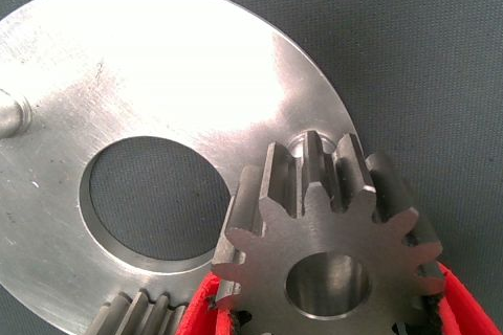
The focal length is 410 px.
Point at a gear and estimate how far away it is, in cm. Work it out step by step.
Pixel: (308, 272)
Edges: (237, 193), (420, 320)
Size in pixels = √((420 - 237)² + (320 - 193)²) = 223 px
Real size ≈ 4.2 cm
Distance from the camera = focal length · real size / size in pixels = 410 · 4.2 / 223 = 7.7 cm
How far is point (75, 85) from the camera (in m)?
0.115
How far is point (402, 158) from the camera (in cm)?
12.8
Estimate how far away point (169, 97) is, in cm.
11.5
